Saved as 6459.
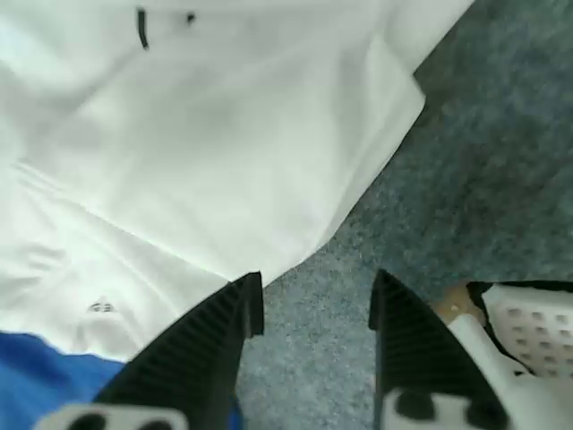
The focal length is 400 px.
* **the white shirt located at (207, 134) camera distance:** 17.6 centimeters
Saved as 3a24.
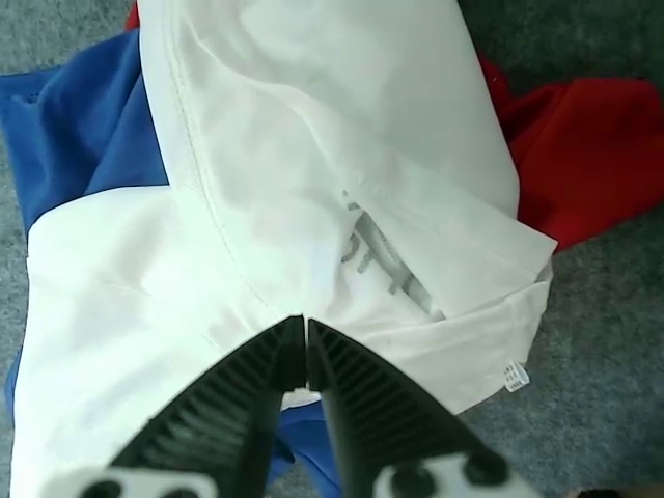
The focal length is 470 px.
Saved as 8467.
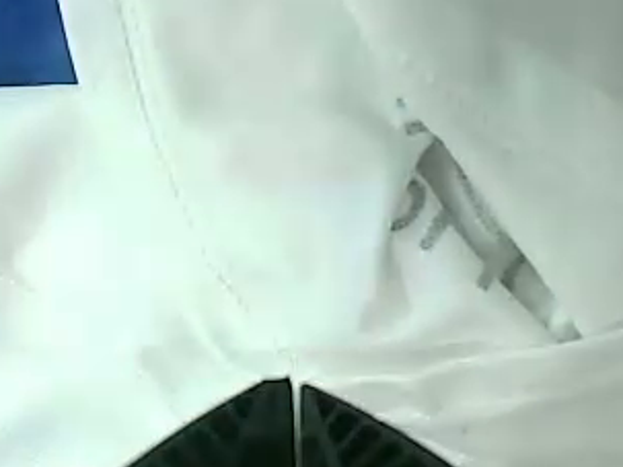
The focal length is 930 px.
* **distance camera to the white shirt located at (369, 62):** 18.7 centimeters
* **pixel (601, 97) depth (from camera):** 17.6 centimeters
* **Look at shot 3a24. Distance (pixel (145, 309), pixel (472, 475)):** 15.8 centimeters
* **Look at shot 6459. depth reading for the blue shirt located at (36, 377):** 20.4 centimeters
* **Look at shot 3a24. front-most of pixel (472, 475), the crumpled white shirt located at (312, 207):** pixel (472, 475)
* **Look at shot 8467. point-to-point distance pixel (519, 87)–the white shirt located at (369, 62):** 3.0 centimeters
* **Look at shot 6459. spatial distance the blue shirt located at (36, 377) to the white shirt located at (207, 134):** 15.1 centimeters
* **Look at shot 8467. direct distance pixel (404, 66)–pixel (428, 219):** 3.0 centimeters
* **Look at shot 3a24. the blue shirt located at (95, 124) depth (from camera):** 19.1 centimeters
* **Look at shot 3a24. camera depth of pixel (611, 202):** 18.1 centimeters
